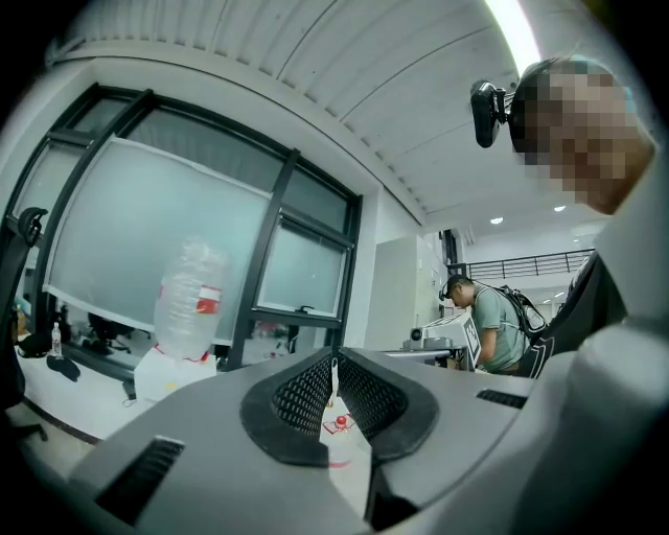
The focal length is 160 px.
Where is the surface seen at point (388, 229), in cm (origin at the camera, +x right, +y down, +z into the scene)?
(63.5, -43.3, 171.1)

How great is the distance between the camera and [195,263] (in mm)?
448

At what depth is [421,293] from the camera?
1.12 m

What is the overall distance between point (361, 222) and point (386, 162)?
32.49 inches

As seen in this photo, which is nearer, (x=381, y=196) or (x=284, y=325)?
(x=284, y=325)

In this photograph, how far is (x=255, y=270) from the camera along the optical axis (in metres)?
1.07

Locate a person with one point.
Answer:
(491,324)

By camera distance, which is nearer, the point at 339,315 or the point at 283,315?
the point at 283,315

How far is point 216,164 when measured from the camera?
1031 millimetres

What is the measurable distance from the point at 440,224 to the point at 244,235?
2.65m

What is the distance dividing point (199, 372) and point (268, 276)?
83.8 centimetres

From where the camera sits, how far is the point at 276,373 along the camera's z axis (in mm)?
66

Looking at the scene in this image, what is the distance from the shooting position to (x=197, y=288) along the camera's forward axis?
0.45 meters

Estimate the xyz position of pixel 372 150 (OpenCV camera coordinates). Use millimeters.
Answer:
(463, -1342, 1549)

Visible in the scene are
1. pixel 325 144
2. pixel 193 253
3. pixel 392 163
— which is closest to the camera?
pixel 193 253

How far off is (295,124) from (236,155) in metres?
0.60

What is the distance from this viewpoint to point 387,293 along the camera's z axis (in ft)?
4.09

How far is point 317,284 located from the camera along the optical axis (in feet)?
4.79
